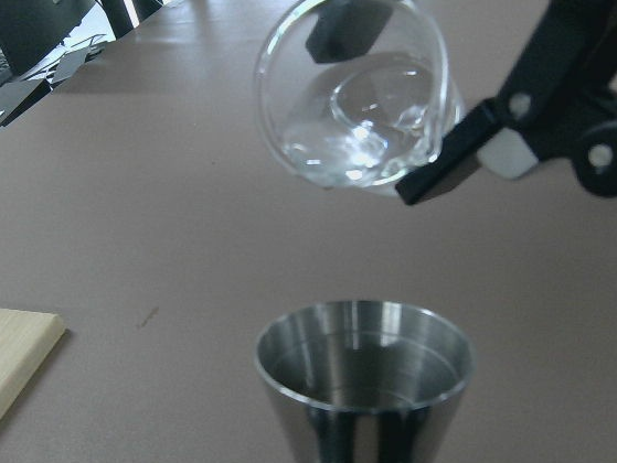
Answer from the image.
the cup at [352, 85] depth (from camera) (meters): 0.140
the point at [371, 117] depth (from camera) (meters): 0.138
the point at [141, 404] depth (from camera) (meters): 0.332
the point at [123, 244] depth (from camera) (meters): 0.468
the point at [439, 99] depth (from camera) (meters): 0.126
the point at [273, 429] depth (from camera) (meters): 0.305
